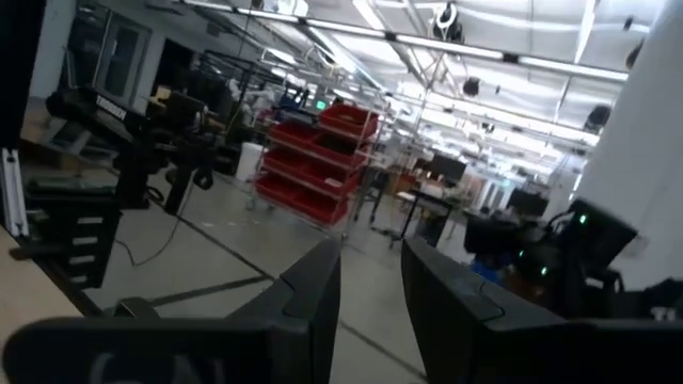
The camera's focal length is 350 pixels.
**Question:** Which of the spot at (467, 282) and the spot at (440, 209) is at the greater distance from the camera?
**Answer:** I think the spot at (440, 209).

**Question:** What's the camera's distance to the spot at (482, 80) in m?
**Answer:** The depth is 4.59 m.

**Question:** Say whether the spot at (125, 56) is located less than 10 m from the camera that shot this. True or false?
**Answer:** True.

